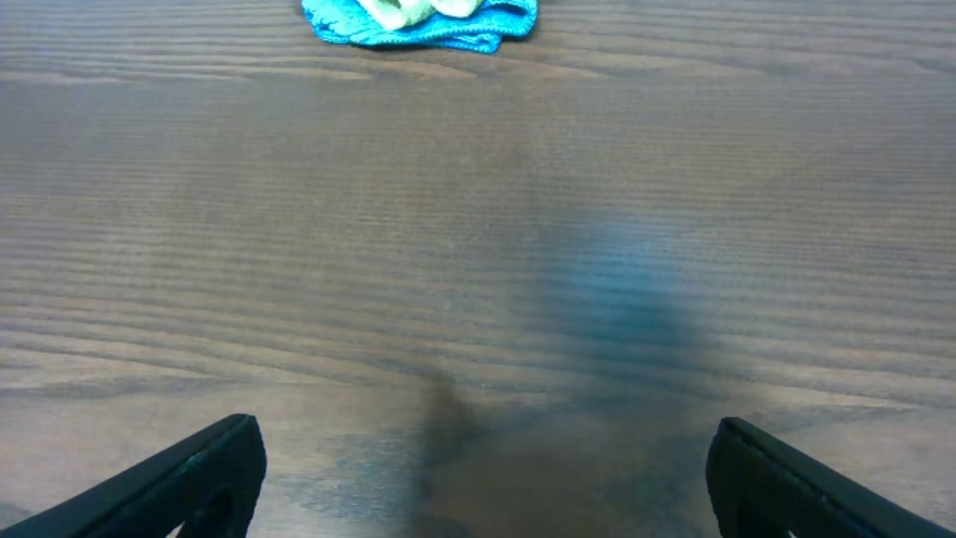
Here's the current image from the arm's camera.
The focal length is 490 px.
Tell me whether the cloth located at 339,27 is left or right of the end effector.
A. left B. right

A

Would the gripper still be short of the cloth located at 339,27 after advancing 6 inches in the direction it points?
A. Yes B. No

A

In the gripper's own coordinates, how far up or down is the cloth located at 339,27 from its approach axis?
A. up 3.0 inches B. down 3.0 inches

A

